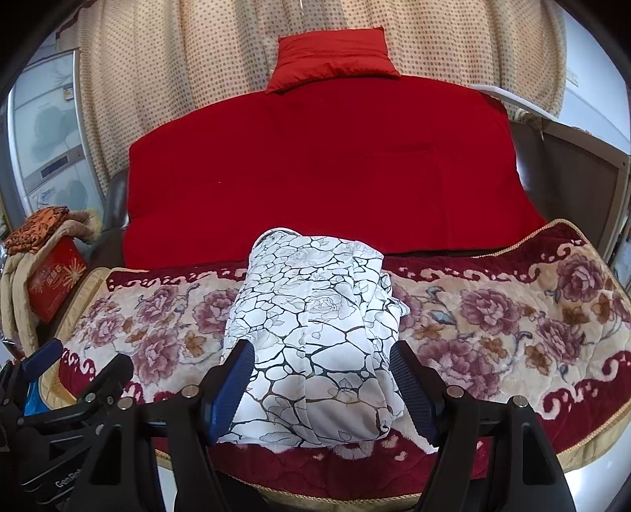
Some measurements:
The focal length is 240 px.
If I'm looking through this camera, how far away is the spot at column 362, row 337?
~238 mm
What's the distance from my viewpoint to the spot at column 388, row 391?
~198 mm
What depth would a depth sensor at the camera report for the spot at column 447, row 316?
~378 mm
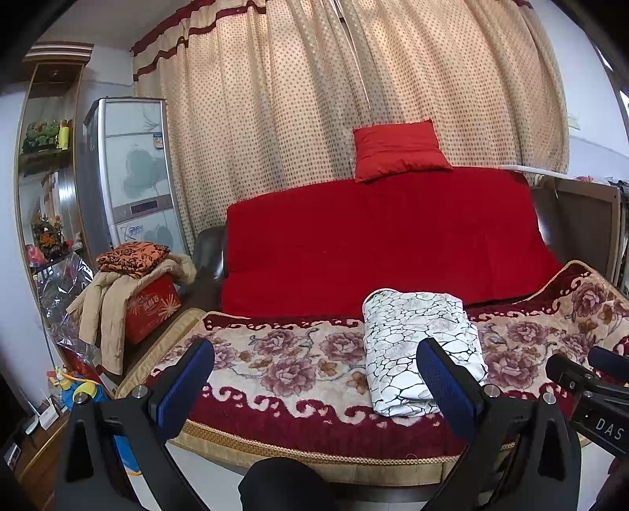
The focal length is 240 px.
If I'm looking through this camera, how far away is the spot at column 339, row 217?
~911 mm
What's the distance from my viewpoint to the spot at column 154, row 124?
~1026 mm
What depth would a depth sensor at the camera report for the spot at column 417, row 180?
~819 mm
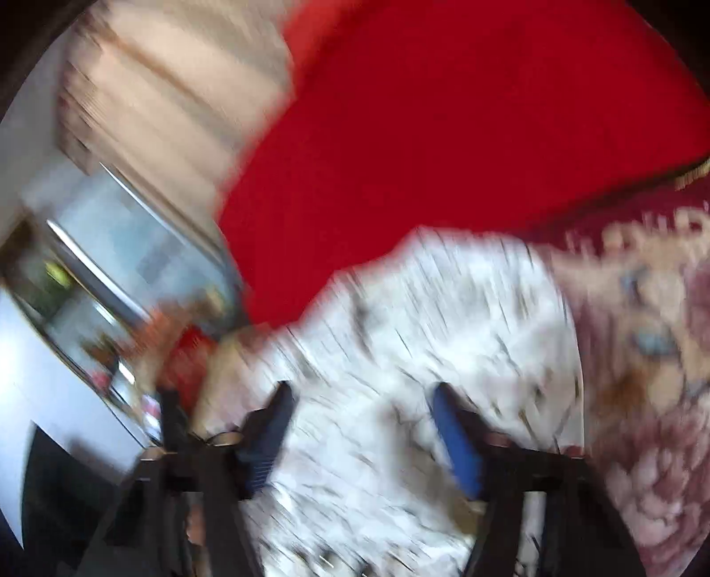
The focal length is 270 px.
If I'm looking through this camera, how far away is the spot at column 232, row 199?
~766 mm
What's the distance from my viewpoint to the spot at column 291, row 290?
~673 mm
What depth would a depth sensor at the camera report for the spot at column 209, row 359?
~873 mm
